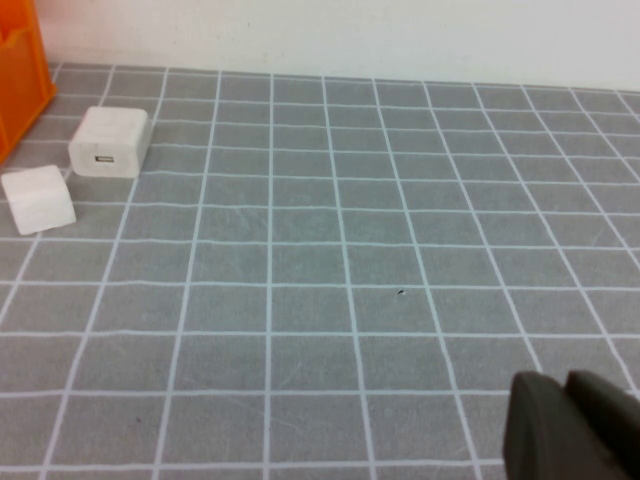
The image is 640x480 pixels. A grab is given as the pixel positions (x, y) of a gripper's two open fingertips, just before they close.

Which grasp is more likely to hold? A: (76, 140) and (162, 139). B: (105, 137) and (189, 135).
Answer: A

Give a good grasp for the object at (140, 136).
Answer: [[52, 166], [159, 169]]

